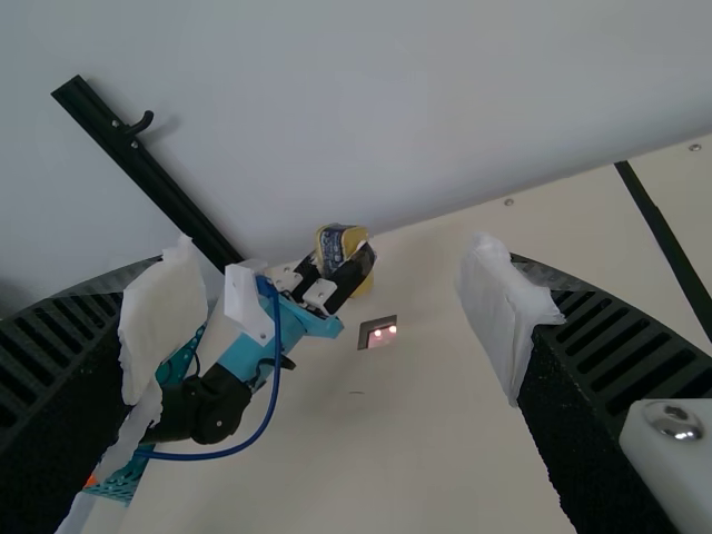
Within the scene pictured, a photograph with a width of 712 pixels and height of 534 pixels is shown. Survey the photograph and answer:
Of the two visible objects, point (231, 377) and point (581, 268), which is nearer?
point (231, 377)

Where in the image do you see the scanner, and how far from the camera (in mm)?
(378, 334), 658 mm

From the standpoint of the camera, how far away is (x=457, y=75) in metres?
0.650

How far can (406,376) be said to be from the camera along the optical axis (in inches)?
23.03

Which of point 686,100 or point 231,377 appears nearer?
point 231,377

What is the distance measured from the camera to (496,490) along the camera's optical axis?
17.44 inches

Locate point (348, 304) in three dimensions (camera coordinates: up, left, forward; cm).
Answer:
(-6.3, 1.4, 73.2)

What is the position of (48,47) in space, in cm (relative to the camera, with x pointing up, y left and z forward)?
(34.6, 48.7, 68.2)

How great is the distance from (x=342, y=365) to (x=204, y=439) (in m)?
0.256

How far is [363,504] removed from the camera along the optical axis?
497mm

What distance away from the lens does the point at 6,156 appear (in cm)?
83.3

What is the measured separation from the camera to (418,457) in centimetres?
50.3

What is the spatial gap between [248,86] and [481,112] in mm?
373

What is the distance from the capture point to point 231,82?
69.6 centimetres

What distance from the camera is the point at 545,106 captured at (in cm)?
66.7

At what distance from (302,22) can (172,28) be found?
0.198 metres

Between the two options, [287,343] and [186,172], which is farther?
[186,172]

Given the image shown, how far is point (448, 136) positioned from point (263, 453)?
22.26 inches
